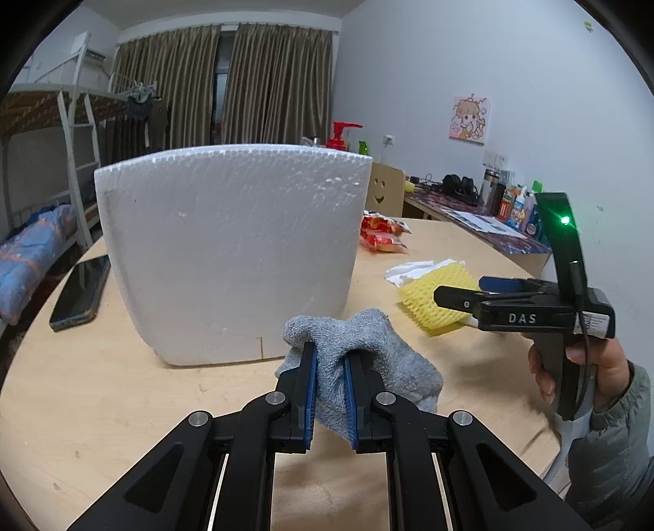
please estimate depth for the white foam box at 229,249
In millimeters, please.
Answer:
136 mm
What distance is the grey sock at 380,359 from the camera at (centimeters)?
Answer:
11 cm
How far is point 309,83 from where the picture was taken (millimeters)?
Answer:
2624 mm
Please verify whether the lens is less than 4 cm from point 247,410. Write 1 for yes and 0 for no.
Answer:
0
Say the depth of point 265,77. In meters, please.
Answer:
2.40 m
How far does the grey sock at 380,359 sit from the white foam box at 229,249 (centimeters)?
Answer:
10 cm
